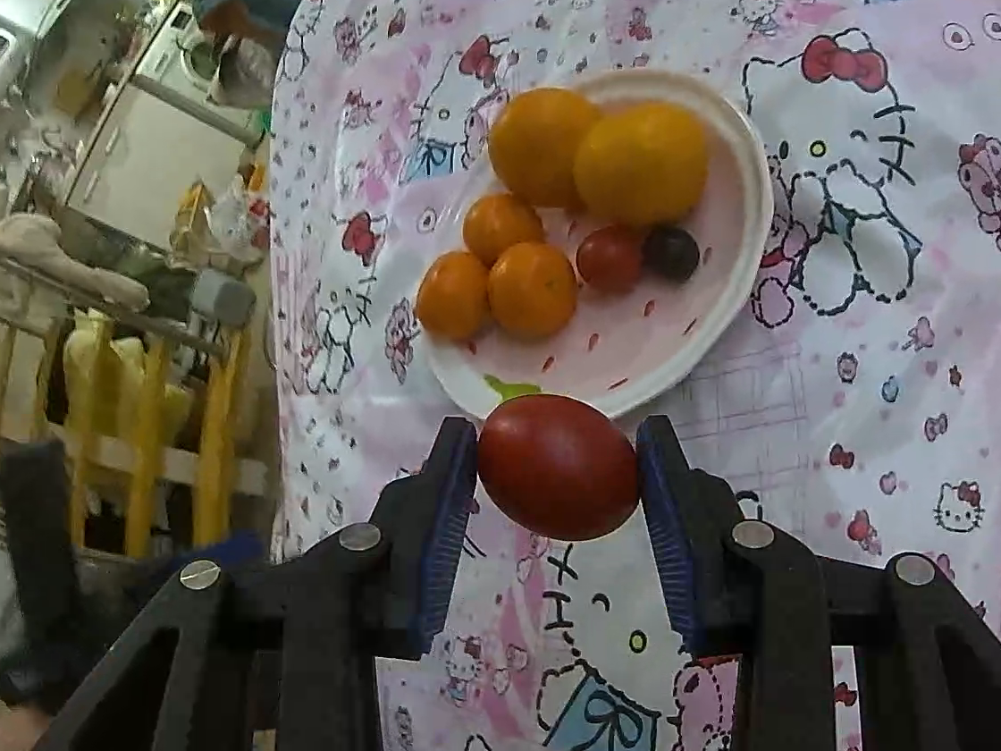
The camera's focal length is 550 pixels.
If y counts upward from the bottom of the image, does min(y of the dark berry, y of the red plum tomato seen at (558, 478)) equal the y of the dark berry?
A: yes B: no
B
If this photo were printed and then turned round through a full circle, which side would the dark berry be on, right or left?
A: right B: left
A
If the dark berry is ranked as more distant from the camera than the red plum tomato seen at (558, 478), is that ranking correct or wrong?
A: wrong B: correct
B
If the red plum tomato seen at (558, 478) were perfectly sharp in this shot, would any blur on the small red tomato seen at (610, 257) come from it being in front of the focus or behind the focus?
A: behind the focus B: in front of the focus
A
